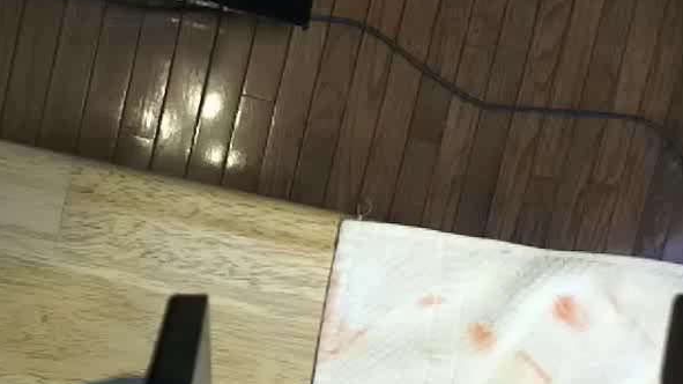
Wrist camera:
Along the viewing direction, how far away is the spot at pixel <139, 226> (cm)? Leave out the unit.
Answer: 42.2
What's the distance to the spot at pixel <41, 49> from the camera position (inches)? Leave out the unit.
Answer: 50.3
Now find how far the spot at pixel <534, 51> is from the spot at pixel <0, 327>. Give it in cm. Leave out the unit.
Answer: 124.2
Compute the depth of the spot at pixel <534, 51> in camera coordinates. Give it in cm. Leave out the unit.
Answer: 150.1
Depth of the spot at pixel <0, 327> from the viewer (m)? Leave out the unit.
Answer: 0.406
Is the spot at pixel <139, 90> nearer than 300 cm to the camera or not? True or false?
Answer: True.
